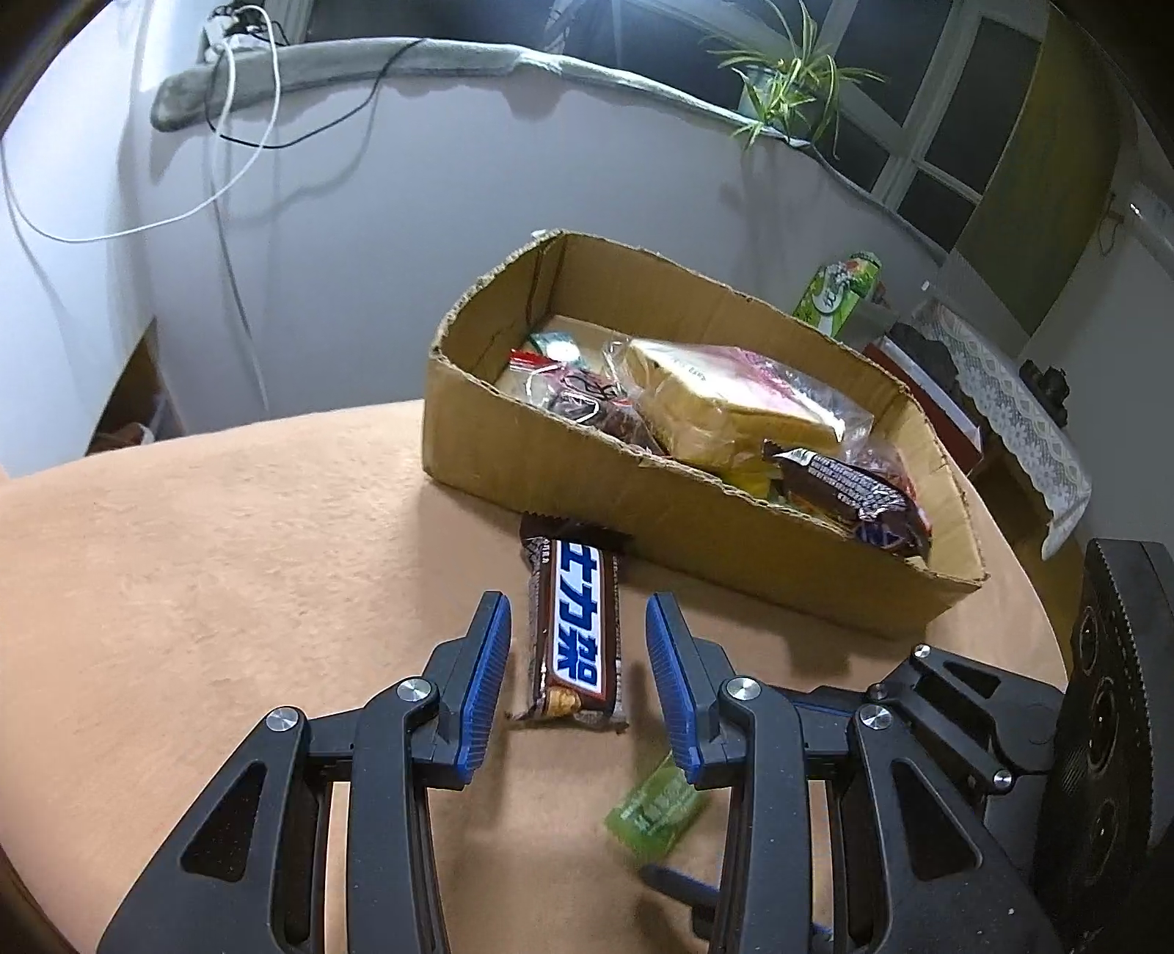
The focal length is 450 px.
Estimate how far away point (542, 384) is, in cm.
18.4
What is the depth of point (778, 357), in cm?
26.2
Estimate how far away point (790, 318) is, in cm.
24.5
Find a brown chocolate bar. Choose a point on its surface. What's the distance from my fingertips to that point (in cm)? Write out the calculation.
Where the fingertips would meet: pixel (578, 605), depth ≈ 13.1 cm
Brown chocolate bar: pixel (572, 558), depth ≈ 15.2 cm
Forward = object depth − fingertip depth = 15.2 − 13.1 = 2.1 cm
Right of the fingertips ≈ -0.2 cm
Down from the fingertips ≈ -1.1 cm
Straight-line distance = √(forward² + right² + down²) = √(2.1² + (-0.2)² + (-1.1)²) = 2.4 cm
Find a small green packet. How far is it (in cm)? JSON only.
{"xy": [662, 806], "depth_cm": 11.7}
